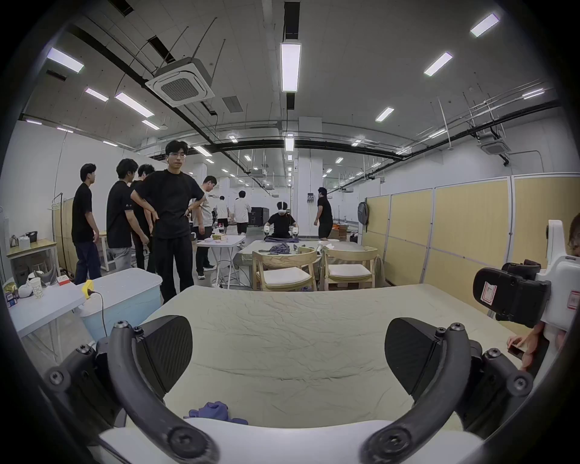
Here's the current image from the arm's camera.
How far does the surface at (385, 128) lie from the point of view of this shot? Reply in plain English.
The depth of the surface at (385, 128) is 20.4 feet.
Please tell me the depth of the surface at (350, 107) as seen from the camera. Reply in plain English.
From the look of it, the surface at (350, 107) is 17.1 feet from the camera.
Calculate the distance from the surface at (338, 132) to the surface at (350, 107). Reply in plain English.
Measured point to point, the surface at (338, 132) and the surface at (350, 107) are 5.3 feet apart.
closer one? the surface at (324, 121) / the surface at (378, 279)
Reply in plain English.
Of the two, the surface at (324, 121) and the surface at (378, 279), the one nearest the camera is the surface at (378, 279).
